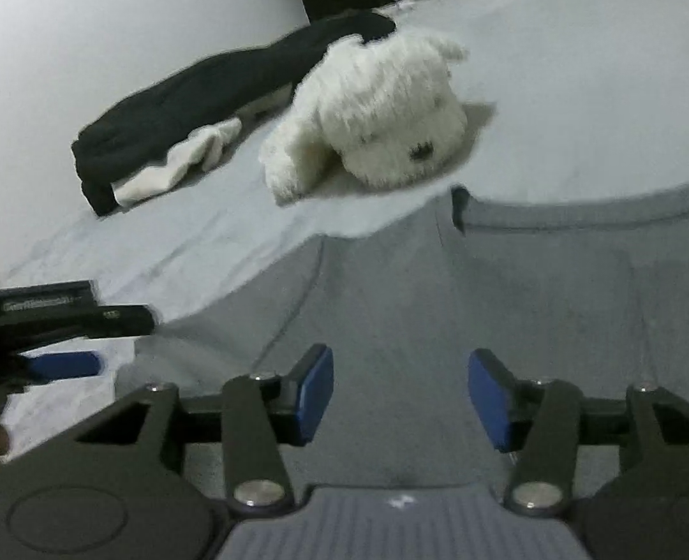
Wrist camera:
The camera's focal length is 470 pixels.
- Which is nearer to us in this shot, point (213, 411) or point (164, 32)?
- Checking point (213, 411) against point (164, 32), the one with less depth is point (213, 411).
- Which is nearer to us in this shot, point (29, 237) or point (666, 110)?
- Checking point (29, 237) against point (666, 110), the one with less depth is point (666, 110).
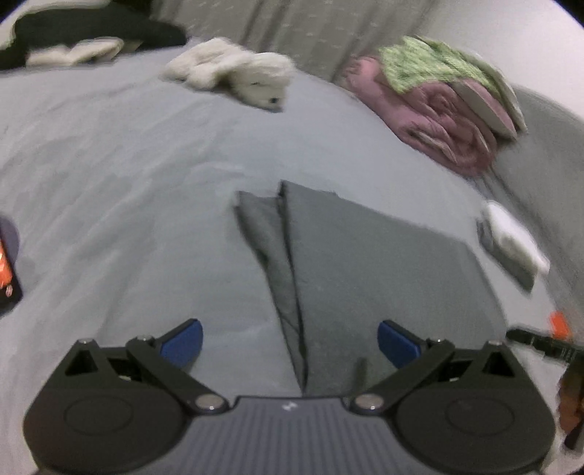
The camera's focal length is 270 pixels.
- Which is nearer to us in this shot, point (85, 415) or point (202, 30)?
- Checking point (85, 415) against point (202, 30), the one with less depth is point (85, 415).
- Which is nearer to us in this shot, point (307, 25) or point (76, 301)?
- Checking point (307, 25) against point (76, 301), the one with less depth is point (76, 301).
